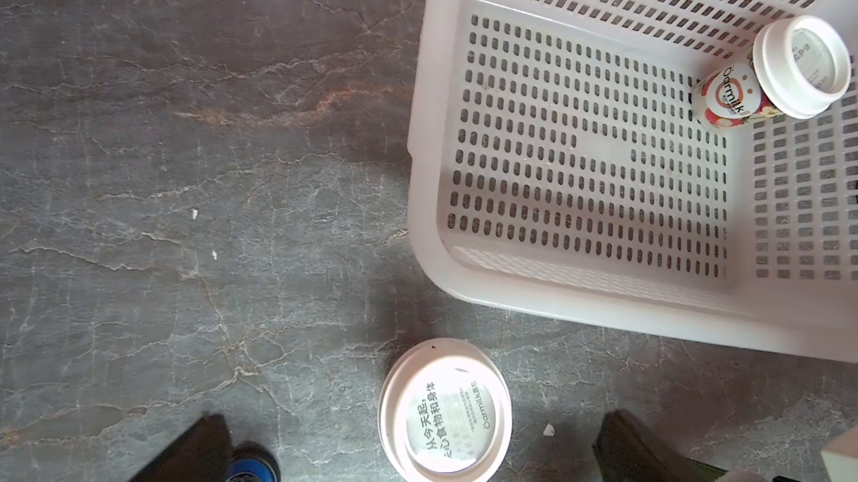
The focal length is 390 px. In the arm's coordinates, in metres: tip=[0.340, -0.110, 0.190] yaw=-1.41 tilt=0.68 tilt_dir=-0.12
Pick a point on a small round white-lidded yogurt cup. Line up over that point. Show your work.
Small round white-lidded yogurt cup: at (443, 395)
Where the gripper would land: (359, 339)
Offset right in the picture ~ 0.041 m
Offset up in the picture ~ -0.022 m
Picture right, in the arm's axes = (cos(yaw), sin(yaw)) = (cos(-1.41), sin(-1.41)) = (0.160, -0.987)
Picture up, in the arm's axes = (-sin(yaw), cos(yaw)) = (0.987, 0.160)
Move = offset right * picture right + offset up * picture up = 0.041 * (0.160, -0.987) + (-0.022) * (0.987, 0.160) = (-0.015, -0.044) m
Goal = tip + move = (0.340, -0.110) + (-0.015, -0.044) = (0.325, -0.154) m
Distance to move = sqrt((-0.015)**2 + (-0.044)**2) = 0.046 m
Lined up to begin with (within 0.02 m)? 0.046 >= 0.02, so no
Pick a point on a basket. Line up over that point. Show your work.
Basket: at (761, 235)
Where the gripper would land: (359, 339)
Offset right in the picture ~ 0.339 m
Offset up in the picture ~ 0.073 m
Picture right, in the arm's axes = (cos(yaw), sin(yaw)) = (cos(-1.41), sin(-1.41)) = (0.160, -0.987)
Picture up, in the arm's axes = (-sin(yaw), cos(yaw)) = (0.987, 0.160)
Move = offset right * picture right + offset up * picture up = 0.339 * (0.160, -0.987) + 0.073 * (0.987, 0.160) = (0.126, -0.323) m
Goal = tip + move = (0.340, -0.110) + (0.126, -0.323) = (0.466, -0.433) m
Distance to move = sqrt(0.126**2 + (-0.323)**2) = 0.347 m
Lined up to begin with (within 0.02 m)? 0.347 >= 0.02, so no
